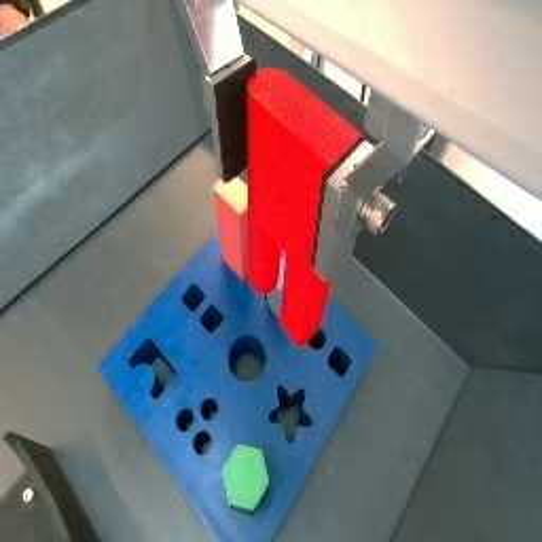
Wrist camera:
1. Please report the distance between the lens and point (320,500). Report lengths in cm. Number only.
36.6
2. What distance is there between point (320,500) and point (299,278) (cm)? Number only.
28.5
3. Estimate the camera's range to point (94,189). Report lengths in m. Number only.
0.491
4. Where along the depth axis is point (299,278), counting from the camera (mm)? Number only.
158
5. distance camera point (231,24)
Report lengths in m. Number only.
0.127
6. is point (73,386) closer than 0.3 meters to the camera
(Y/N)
N
